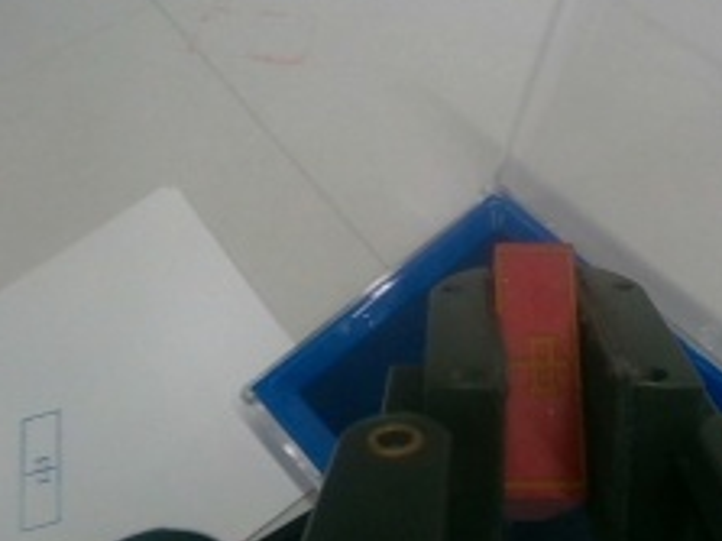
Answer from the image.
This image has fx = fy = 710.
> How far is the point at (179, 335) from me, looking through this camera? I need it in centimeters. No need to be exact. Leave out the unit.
20
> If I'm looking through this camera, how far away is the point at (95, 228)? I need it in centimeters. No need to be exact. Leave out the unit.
23
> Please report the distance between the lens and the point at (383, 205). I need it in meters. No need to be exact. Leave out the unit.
0.21
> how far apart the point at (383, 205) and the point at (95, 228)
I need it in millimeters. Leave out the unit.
88
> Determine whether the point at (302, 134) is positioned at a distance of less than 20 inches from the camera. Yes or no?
yes
